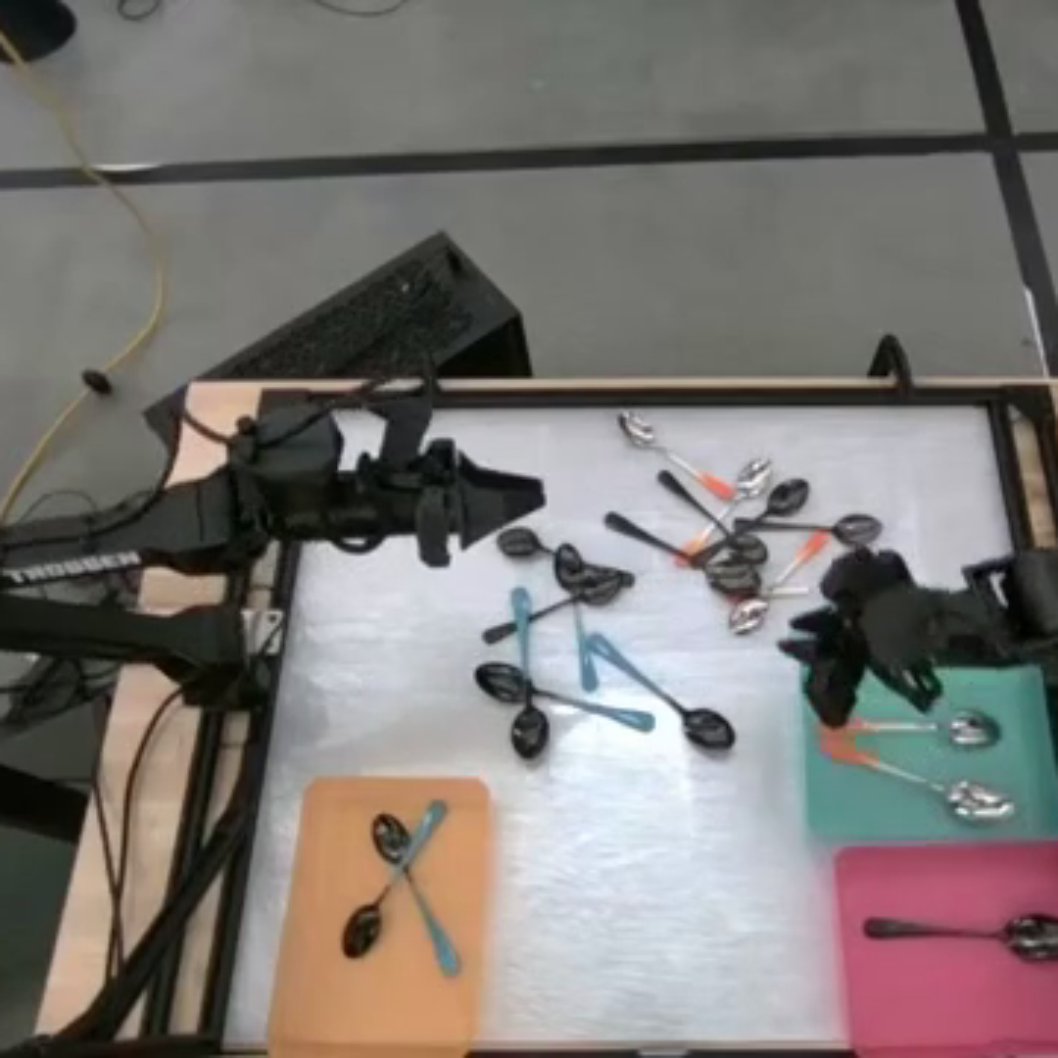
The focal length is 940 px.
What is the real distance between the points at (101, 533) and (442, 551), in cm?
26.1
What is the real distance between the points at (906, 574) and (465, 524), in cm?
40.3
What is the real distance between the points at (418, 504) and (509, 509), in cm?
9.5
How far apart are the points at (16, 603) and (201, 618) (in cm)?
15.7
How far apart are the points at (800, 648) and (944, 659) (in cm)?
16.5
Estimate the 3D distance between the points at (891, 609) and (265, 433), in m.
0.474
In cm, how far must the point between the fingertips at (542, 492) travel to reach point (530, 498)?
2.6
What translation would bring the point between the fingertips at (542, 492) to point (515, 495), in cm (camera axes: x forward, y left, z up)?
-3.0, 1.8, -0.4
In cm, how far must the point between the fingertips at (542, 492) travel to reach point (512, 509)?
3.8
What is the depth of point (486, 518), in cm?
74.8
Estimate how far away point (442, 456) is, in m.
0.848
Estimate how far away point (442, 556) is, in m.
0.689
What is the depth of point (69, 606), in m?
0.815
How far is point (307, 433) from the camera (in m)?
0.669
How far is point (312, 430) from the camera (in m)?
0.671
